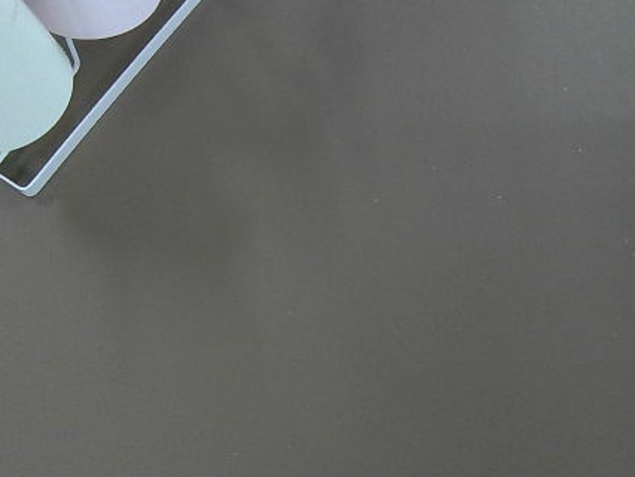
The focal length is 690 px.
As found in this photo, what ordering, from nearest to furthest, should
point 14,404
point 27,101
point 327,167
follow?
point 27,101 < point 14,404 < point 327,167

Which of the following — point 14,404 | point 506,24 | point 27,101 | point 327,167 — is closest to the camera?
point 27,101

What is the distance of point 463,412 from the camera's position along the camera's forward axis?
424 mm

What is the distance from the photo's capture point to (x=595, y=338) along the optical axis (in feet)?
1.45

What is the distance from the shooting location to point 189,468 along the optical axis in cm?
40.3

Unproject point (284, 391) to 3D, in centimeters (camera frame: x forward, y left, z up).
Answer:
(41.8, 1.9, -9.2)

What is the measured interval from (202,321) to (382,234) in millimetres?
125

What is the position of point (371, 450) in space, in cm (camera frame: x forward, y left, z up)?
(41.4, -3.2, -12.7)

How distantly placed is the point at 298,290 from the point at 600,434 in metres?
0.21

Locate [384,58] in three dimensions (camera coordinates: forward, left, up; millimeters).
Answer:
(472, -46, 124)

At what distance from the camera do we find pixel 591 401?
0.43 metres

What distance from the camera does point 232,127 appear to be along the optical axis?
1.482ft

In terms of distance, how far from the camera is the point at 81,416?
0.41m

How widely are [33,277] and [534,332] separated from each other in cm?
31.1

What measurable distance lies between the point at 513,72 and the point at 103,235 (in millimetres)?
296

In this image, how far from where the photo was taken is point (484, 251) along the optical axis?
0.45 meters

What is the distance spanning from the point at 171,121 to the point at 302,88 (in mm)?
88

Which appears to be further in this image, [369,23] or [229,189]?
[369,23]

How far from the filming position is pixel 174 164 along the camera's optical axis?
0.44m

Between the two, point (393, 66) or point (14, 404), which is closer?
point (14, 404)

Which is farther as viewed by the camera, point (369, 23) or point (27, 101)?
point (369, 23)

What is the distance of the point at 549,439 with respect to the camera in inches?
16.72

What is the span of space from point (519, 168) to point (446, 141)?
0.05m
